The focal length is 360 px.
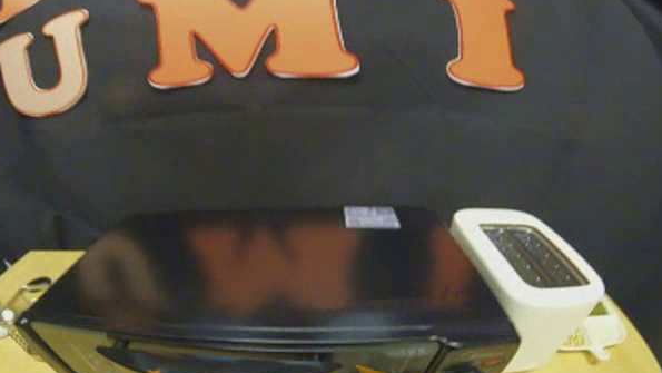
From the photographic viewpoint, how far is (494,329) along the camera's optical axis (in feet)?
0.649

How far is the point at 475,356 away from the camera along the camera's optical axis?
191 mm

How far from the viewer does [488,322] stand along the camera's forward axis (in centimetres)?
20.5

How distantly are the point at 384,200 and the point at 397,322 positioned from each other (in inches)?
19.04

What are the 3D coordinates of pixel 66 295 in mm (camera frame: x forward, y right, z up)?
(222, -209, -93)

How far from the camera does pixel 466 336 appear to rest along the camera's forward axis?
7.62 inches

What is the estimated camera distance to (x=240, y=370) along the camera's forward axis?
18.0 cm

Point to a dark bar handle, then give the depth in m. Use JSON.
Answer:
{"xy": [215, 362], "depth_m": 0.185}

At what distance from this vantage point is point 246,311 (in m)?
0.218

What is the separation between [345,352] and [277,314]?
0.054 meters

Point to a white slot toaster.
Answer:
(539,282)

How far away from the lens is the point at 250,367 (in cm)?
18.2

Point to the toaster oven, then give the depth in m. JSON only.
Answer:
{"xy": [266, 305], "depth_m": 0.225}

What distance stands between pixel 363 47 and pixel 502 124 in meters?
0.292

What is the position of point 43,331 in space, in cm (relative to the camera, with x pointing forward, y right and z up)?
(18.4, -20.8, -11.4)

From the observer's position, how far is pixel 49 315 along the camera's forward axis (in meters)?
0.193
